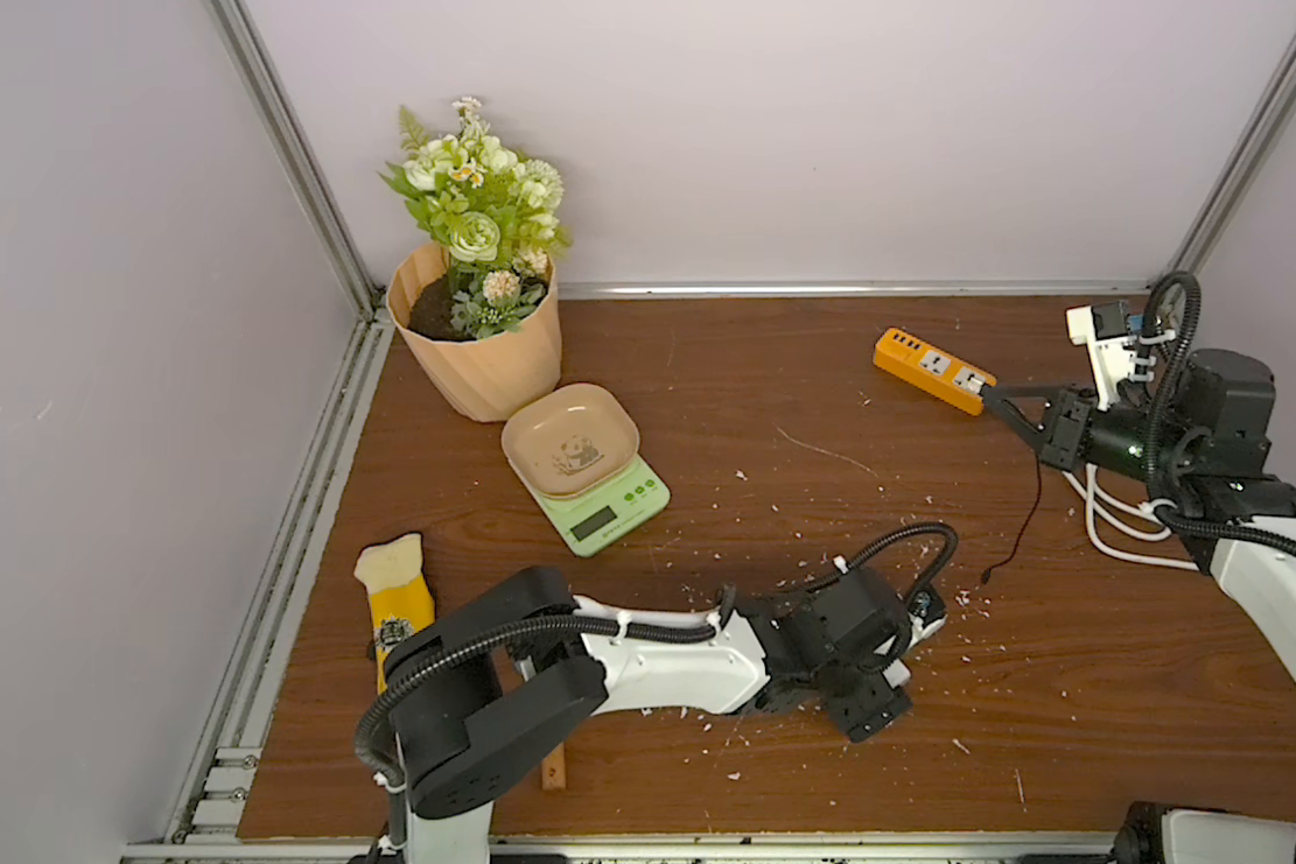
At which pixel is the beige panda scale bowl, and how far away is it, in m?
(571, 437), 1.029 m
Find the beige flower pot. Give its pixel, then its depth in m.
(517, 373), 0.992 m
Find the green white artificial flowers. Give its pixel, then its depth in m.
(495, 213), 0.940 m
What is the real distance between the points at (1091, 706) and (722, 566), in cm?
40.7
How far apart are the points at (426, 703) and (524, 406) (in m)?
0.573
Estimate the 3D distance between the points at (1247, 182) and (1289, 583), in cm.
73.1
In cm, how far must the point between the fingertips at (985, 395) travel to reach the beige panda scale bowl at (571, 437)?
49.4
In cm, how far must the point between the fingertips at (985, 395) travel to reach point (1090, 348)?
10.8
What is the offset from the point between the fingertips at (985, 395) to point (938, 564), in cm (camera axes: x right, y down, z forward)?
-5.9, 14.5, -6.0
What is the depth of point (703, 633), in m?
0.579
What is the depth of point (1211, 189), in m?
1.121
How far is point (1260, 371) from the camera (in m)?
0.635
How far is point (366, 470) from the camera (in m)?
1.063
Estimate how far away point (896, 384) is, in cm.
113.3
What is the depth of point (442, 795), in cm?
45.9
